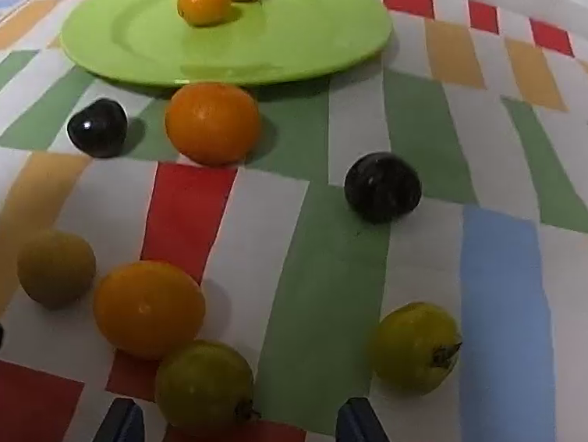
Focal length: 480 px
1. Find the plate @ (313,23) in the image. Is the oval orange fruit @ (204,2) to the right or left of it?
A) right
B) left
B
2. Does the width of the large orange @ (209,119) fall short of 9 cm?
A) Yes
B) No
A
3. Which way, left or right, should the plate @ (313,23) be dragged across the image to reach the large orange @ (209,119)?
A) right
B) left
B
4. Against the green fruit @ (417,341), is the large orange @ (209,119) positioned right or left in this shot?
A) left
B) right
A
